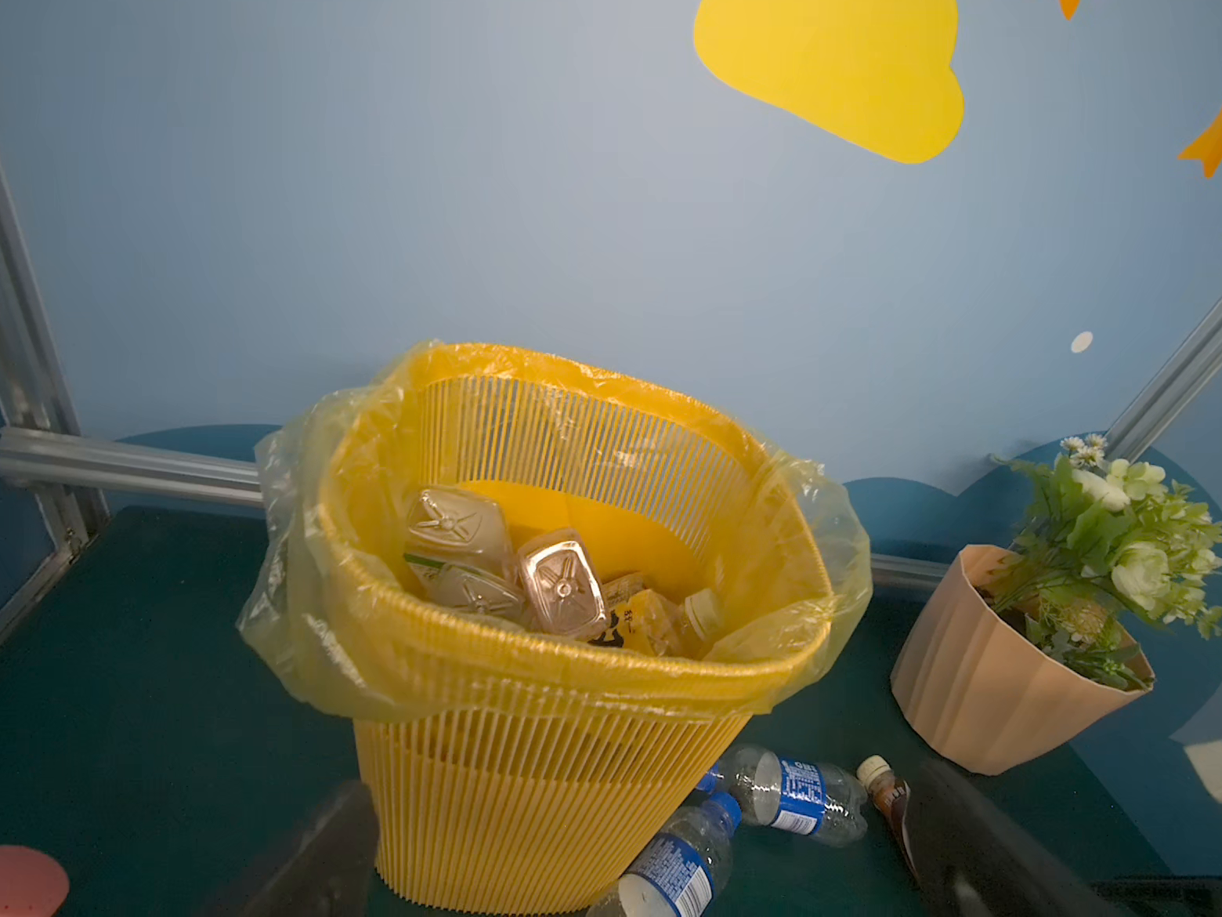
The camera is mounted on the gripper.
Input: Measure the width of the bin at <536, 745> from the image. Use a full sentence.
Output: The estimated width of the bin at <536, 745> is 24.3 cm.
Input: In this image, which is closer: the bin at <536, 745> or the bottle at <797, 797>? Use a full sentence.
Output: When the bin at <536, 745> and the bottle at <797, 797> are compared by distance to the camera, the closer is the bin.
